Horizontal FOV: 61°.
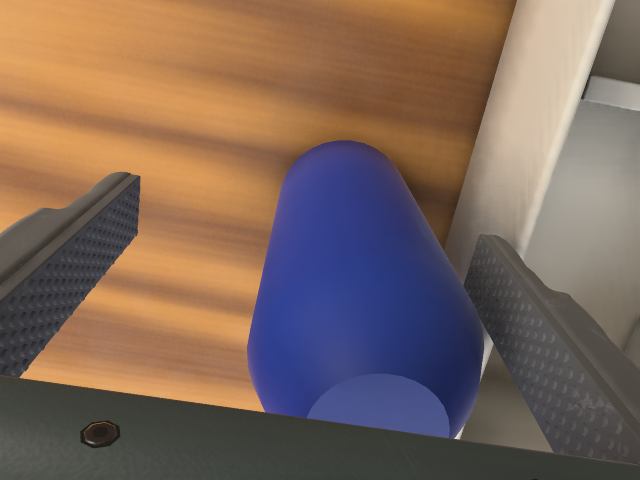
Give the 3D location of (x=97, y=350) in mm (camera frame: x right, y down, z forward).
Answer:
(-136, 68, 331)

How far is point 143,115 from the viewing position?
27.9 centimetres

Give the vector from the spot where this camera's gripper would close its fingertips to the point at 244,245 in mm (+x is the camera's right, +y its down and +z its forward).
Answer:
(-38, 6, 98)

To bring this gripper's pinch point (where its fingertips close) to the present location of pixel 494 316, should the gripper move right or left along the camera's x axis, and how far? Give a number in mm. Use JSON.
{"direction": "right", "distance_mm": 63}

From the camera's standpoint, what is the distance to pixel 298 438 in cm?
7.4

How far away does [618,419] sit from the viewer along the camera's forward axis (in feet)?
0.370

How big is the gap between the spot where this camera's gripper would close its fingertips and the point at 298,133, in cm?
9.2

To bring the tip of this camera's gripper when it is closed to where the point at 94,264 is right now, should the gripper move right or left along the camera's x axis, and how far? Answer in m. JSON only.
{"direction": "left", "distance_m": 0.064}

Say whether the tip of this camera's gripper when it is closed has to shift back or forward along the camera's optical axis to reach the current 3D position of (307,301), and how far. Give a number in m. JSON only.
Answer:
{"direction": "back", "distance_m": 0.069}

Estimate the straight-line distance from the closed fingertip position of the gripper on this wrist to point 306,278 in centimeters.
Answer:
6.4

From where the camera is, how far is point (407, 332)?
0.131 meters

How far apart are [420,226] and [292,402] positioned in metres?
0.078

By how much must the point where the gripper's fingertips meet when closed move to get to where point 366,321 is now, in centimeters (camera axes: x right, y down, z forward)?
(1.5, 2.2, -7.7)

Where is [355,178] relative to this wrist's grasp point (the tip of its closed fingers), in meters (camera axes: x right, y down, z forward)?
(0.018, -0.022, 0.006)

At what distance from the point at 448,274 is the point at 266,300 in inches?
2.02

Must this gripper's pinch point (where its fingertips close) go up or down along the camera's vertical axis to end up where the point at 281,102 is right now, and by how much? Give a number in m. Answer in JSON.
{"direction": "up", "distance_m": 0.068}

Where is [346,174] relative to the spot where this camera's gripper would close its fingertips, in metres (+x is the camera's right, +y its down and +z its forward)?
(0.015, -0.024, 0.012)

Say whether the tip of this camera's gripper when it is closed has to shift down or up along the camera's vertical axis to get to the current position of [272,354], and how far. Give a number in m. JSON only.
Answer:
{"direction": "down", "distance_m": 0.032}

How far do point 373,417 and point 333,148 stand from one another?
16.5cm

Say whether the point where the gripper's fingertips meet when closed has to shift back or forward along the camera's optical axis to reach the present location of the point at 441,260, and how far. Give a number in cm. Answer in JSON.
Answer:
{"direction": "back", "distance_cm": 4.9}
